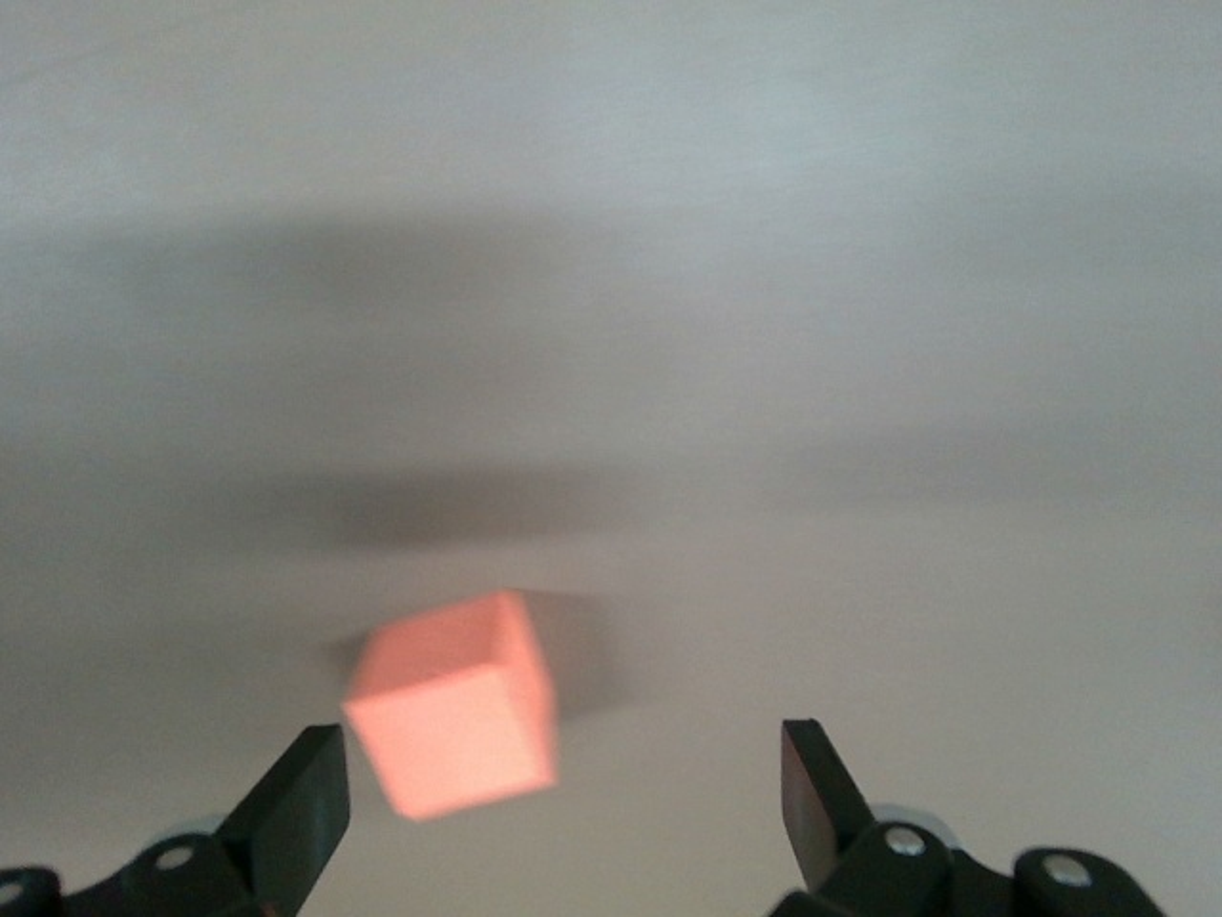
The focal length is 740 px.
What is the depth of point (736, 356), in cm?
30.3
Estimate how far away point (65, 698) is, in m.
0.33
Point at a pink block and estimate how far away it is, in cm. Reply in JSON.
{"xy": [451, 702], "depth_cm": 27.9}
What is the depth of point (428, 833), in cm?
37.4
